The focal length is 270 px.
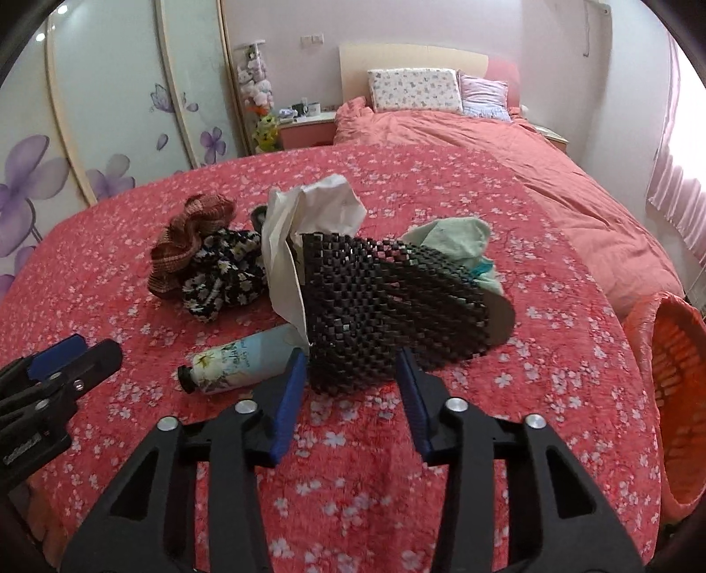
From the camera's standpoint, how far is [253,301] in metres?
0.18

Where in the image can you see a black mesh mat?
(388, 308)

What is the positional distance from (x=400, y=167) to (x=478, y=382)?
278 mm

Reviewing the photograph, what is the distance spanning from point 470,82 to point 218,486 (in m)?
2.29

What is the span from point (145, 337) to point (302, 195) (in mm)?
163

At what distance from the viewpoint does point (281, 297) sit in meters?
0.14

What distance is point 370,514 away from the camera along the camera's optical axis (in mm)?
91

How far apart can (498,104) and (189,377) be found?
2.31 m

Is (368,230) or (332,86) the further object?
(332,86)

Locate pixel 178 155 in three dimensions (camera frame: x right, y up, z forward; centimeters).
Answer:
(-96.7, 73.1, 113.8)

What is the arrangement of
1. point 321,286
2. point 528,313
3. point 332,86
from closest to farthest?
point 321,286
point 528,313
point 332,86

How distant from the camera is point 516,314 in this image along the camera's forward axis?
0.16 m

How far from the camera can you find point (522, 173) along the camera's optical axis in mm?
897

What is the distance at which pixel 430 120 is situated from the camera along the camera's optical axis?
1.35 metres

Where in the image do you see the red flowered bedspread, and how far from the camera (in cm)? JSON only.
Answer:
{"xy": [133, 273], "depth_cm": 21.2}

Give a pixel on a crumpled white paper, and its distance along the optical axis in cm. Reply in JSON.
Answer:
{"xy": [308, 229], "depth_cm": 12.7}

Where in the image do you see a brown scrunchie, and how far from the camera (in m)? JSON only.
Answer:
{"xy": [189, 247], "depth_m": 0.151}

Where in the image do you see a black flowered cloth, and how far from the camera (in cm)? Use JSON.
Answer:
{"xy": [225, 273], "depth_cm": 15.9}

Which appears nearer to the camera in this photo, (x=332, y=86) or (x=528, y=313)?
(x=528, y=313)

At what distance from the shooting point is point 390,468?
0.348 ft

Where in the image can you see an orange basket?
(674, 405)

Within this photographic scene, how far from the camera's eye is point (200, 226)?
155 mm

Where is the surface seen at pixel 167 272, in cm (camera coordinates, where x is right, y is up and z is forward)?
(-13.3, 1.1, 16.2)
